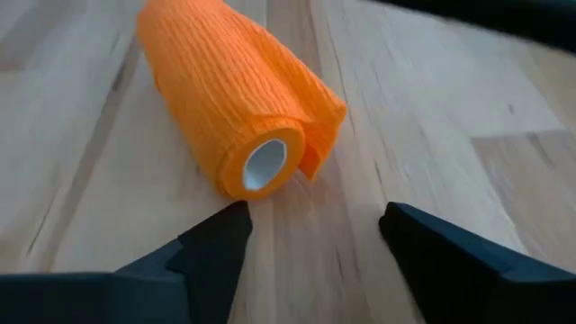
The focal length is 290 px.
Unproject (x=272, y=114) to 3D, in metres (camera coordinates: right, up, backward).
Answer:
(-0.006, 0.013, -0.078)

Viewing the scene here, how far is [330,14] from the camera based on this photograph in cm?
15.9

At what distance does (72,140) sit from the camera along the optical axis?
11.6 cm

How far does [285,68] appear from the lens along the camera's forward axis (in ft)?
0.297

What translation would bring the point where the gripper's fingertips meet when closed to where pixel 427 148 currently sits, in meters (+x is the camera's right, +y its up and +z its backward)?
(0.045, 0.025, -0.010)

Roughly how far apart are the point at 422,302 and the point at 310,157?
5.7 centimetres

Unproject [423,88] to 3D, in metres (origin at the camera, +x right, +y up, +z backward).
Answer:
(0.058, 0.033, -0.129)

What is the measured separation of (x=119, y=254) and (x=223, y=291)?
0.130 ft

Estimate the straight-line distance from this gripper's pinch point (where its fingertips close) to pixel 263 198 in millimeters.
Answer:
23

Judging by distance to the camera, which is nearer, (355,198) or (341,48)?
(355,198)

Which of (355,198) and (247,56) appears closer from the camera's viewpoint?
(247,56)

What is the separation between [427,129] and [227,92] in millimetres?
89

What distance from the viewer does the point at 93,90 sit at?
13.0 cm

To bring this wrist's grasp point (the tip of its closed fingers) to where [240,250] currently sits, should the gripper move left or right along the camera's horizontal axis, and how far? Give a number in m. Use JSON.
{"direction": "left", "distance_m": 0.028}

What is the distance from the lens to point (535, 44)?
15.3cm

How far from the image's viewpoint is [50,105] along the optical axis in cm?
12.7

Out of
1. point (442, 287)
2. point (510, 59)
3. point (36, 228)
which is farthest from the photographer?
point (510, 59)

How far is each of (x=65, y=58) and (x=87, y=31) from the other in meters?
0.022

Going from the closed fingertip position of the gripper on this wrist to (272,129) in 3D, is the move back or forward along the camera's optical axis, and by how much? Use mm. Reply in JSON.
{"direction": "back", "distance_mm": 32}

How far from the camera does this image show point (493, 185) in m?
0.109

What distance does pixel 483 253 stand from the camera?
0.217 feet

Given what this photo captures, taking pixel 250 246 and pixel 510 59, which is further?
pixel 510 59

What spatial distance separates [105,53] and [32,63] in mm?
34

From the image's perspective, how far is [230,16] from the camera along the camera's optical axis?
97mm

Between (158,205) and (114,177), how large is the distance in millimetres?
22

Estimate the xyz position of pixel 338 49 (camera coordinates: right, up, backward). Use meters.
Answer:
(0.022, 0.056, -0.142)

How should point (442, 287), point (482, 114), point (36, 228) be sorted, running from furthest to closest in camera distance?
point (482, 114) → point (36, 228) → point (442, 287)
